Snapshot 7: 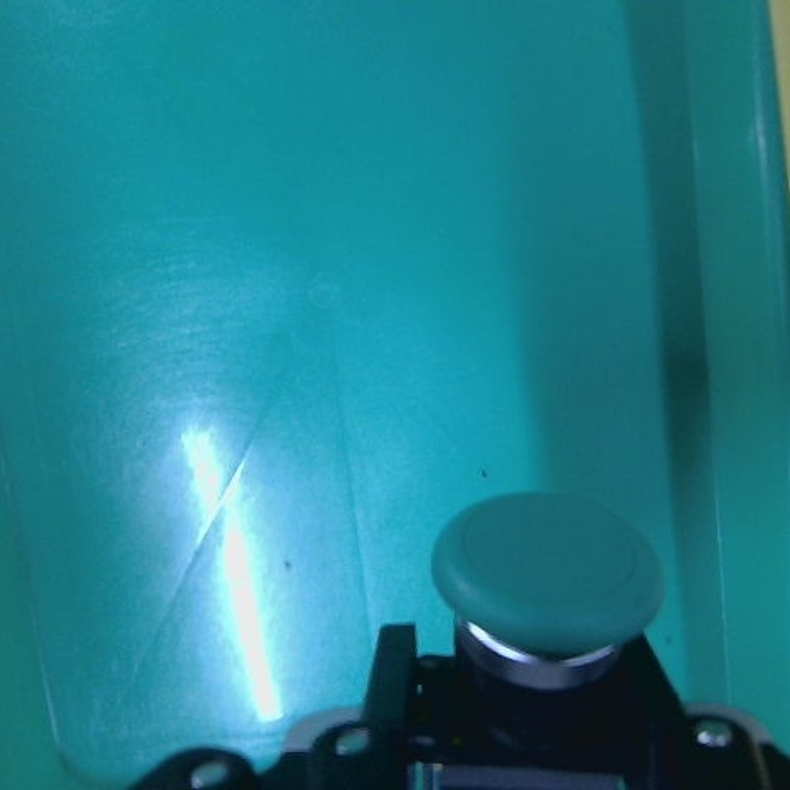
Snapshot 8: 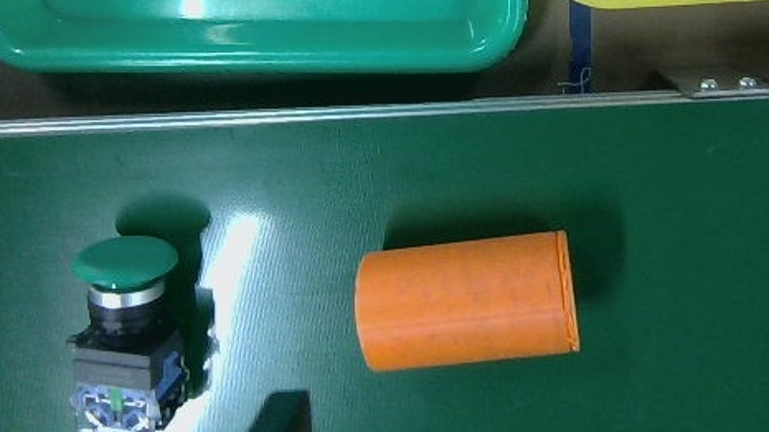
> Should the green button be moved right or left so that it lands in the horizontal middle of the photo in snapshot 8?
Right.
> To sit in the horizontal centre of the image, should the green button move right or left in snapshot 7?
Left.
